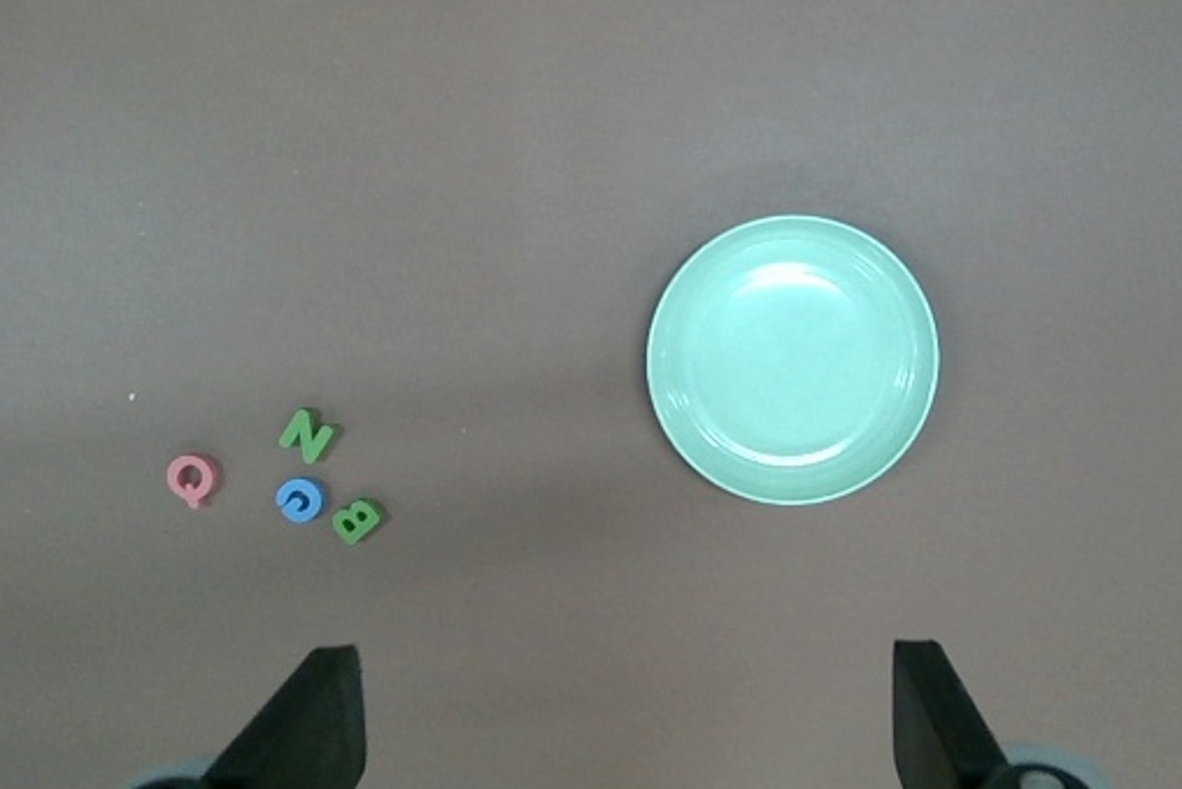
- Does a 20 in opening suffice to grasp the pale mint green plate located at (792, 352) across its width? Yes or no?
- yes
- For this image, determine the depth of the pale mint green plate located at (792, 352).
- Maybe 629 mm.
